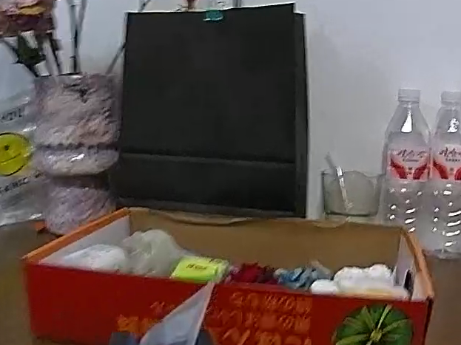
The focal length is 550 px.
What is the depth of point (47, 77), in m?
0.768
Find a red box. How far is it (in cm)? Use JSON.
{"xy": [320, 336], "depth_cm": 37.8}
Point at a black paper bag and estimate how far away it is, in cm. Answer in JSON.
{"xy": [214, 86], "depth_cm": 70.0}
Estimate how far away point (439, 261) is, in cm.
67.0
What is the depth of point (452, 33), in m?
0.654
